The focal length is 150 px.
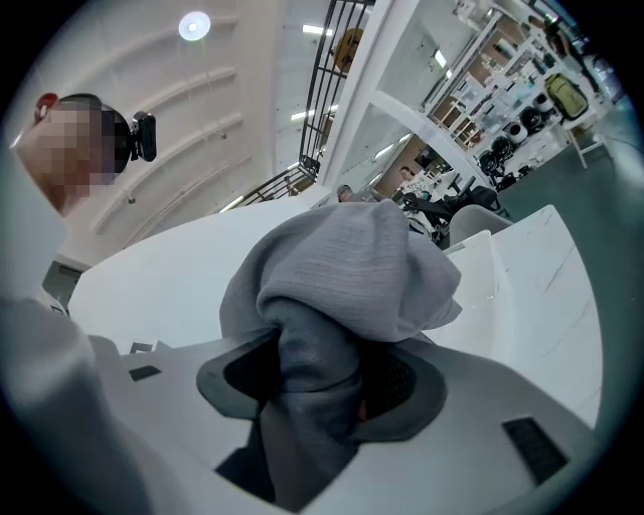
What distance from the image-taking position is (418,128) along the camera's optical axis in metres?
1.607

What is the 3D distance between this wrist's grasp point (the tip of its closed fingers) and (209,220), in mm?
1724

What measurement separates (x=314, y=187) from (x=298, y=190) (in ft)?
1.816

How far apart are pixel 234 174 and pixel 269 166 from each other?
1.513 metres

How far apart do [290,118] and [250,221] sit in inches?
230.51

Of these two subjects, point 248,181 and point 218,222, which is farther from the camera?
point 248,181

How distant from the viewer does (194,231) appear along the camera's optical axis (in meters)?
1.220

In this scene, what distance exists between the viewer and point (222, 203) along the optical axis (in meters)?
5.743

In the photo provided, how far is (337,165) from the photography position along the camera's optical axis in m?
3.140

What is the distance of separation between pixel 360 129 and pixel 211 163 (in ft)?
16.265

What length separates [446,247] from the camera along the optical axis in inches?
74.52

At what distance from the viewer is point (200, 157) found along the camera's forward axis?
144.45 inches

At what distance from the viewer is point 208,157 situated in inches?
153.51

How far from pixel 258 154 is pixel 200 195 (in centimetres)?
265.4

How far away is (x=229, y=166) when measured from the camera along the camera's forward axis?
4802 mm

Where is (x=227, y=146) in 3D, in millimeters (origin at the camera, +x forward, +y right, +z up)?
(4157, -3261, 3838)

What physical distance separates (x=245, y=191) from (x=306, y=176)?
379.2 centimetres

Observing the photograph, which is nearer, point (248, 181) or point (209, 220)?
point (209, 220)

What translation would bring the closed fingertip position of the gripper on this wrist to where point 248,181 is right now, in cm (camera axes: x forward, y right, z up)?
(590.0, -324.1, 336.1)

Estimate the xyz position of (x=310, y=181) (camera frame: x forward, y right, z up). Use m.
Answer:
(4.161, -0.312, 2.162)

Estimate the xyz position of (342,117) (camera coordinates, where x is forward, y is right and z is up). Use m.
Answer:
(2.127, 0.379, 2.453)

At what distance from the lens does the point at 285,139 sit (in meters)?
5.311
